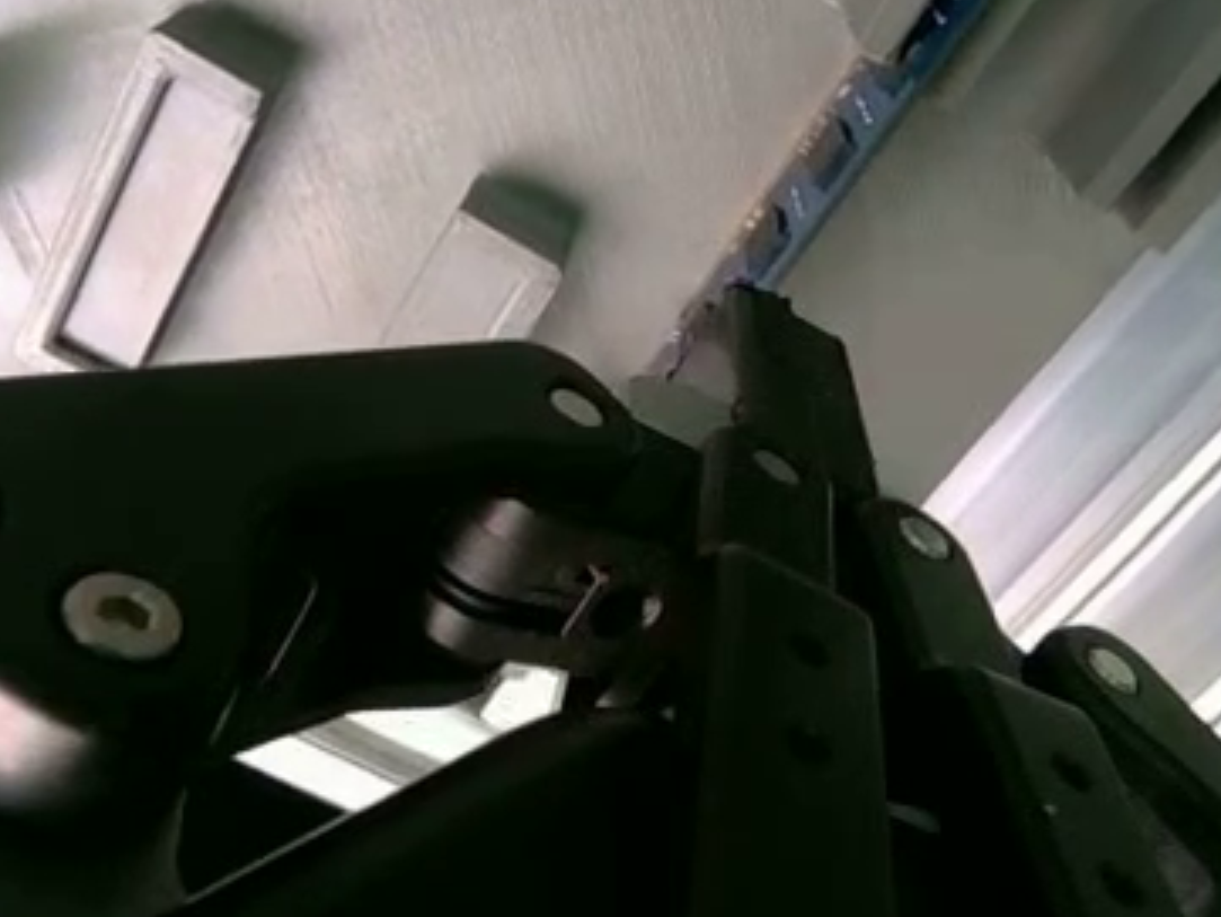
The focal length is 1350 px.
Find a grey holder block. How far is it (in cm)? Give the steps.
Location: (208, 72)
Endpoints: (88, 167), (210, 225)
Size in pixels = √((210 - 88)² + (225 - 167)²) = 135 px
True size ≈ 1.8 cm
Distance = focal length × true size / size in pixels = 1350 × 1.8 / 135 = 18.0 cm
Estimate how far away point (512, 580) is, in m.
0.11
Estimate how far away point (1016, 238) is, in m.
0.20
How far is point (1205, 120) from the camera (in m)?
0.17
